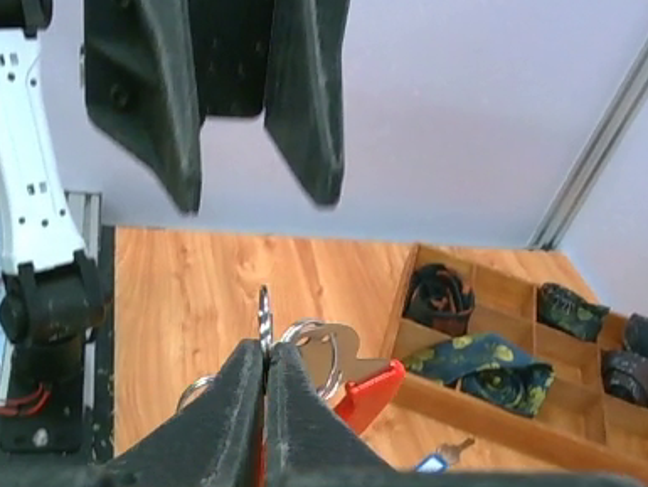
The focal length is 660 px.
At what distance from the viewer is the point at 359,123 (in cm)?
91.3

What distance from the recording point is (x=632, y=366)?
760 mm

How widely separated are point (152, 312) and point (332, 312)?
0.224 meters

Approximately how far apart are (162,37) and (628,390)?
2.426 feet

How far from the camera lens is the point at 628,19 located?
91.0 cm

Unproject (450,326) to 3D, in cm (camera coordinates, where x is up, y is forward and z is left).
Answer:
(-9.8, 77.8, -14.9)

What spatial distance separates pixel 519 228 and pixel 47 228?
797 mm

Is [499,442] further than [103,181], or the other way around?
[103,181]

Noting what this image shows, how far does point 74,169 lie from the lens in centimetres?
85.2

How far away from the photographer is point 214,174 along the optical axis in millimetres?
903

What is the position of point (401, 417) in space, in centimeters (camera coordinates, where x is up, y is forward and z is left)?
(-19.2, 72.2, -8.5)

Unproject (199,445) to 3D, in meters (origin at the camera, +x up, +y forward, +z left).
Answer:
(-0.027, 0.085, 0.016)

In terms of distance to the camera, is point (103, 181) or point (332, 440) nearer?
point (332, 440)

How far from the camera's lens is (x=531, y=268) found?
1027 mm

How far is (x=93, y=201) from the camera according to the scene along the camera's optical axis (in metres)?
0.871

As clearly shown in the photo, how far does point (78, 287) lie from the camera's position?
55.7 cm

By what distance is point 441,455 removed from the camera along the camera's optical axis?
0.693m

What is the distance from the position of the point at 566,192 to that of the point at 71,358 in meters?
0.805

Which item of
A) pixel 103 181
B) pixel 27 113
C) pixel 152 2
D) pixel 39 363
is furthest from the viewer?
pixel 103 181

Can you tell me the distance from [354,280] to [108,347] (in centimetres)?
34.2

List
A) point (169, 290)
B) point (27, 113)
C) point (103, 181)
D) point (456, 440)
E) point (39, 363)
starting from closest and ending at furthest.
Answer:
point (27, 113), point (39, 363), point (456, 440), point (169, 290), point (103, 181)

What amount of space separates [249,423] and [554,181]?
1.048 metres

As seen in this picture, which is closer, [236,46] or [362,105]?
[236,46]
